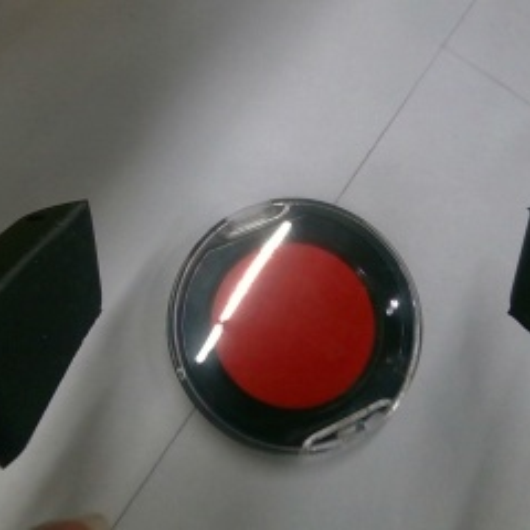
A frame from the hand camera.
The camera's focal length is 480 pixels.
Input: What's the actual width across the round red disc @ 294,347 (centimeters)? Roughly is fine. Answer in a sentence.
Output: I'd estimate 4 cm.
